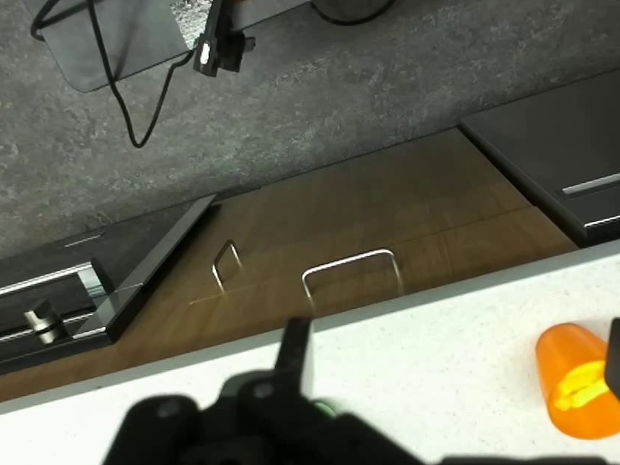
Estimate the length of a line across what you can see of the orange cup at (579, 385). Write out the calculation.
True span ≈ 9.7 cm
Edge pixels: (558, 324), (598, 438)
Span in pixels = √((598 - 558)² + (438 - 324)²) = 121 px
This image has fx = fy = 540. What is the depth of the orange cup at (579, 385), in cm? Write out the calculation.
Depth = focal length × true span / span in pixels = 540 × 9.7 / 121 = 43.3 cm
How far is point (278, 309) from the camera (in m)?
0.60
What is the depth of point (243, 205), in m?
1.16
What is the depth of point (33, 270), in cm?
93.5
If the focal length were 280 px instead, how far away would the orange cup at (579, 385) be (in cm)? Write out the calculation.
Depth = focal length × true span / span in pixels = 280 × 9.7 / 121 = 22.4 cm
